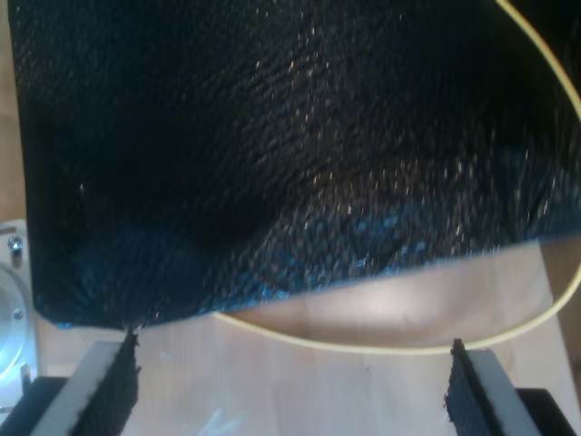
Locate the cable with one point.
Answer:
(365, 350)

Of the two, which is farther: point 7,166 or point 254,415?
point 7,166

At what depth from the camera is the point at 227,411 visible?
437 millimetres

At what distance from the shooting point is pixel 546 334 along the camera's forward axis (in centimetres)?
42.8

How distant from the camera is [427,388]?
0.428 m

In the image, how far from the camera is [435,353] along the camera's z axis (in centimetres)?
43.1

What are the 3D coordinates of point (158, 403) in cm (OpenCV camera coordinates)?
(-11.0, 14.9, 44.1)

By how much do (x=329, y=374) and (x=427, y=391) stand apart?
76 millimetres

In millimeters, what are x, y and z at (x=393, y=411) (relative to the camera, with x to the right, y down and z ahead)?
(74, 151, 427)

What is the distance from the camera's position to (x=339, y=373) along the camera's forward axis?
1.427 feet

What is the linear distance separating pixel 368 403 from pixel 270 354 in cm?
8.5

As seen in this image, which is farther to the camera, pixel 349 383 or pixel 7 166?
pixel 7 166

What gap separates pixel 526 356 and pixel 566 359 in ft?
0.097

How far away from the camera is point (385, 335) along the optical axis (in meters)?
0.436

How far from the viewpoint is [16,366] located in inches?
17.72

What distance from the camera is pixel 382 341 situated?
436 mm

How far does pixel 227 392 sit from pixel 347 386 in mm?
95
